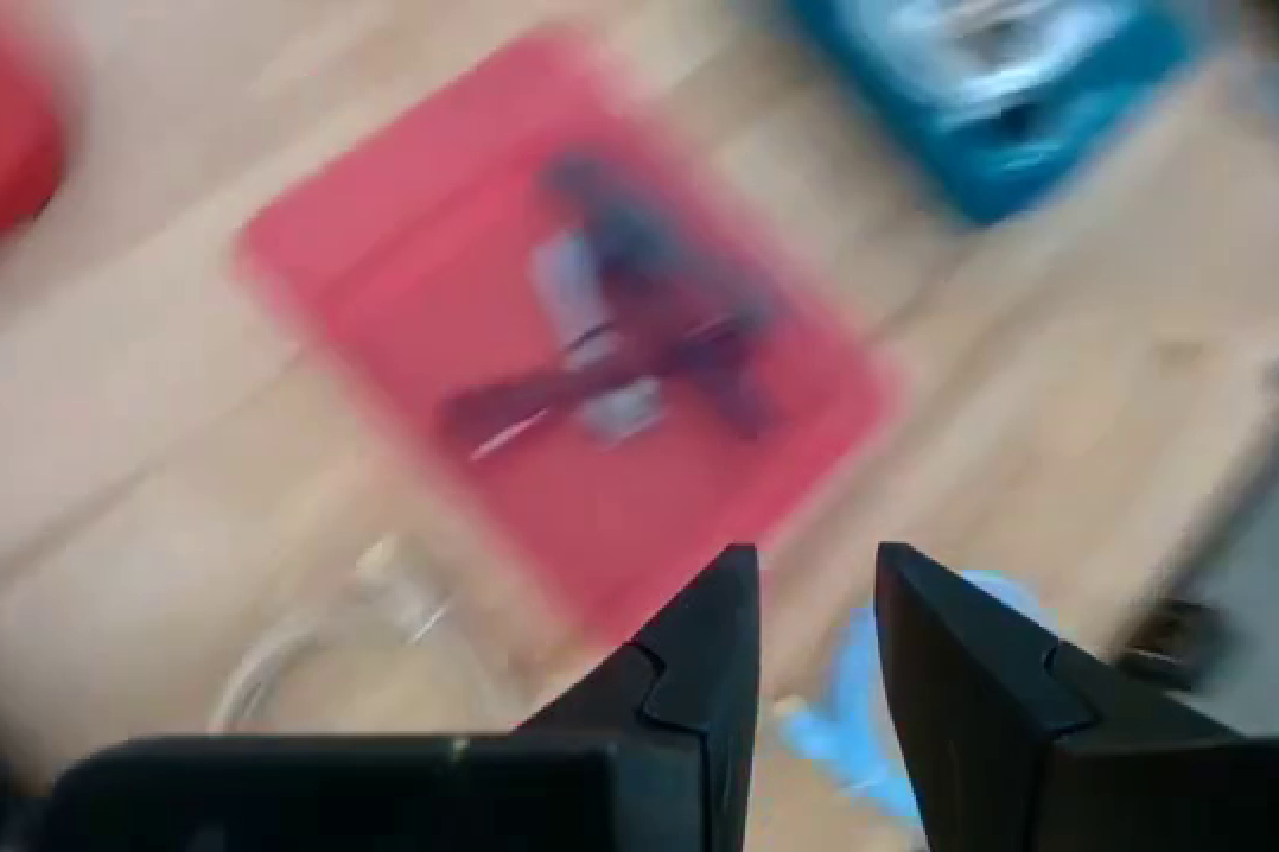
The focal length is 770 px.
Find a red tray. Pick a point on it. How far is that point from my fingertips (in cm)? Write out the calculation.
Where the fingertips would meet: pixel (813, 570), depth ≈ 11.0 cm
Red tray: pixel (390, 250), depth ≈ 39.4 cm
Ahead = object depth - fingertip depth = 39.4 - 11.0 = 28.4 cm
Right of the fingertips ≈ -19.1 cm
Down from the fingertips ≈ -11.5 cm
Straight-line distance = √(ahead² + right² + down²) = √(28.4² + (-19.1)² + (-11.5)²) = 36.1 cm
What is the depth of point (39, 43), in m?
0.37
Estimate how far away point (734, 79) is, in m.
0.46
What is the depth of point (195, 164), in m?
0.38
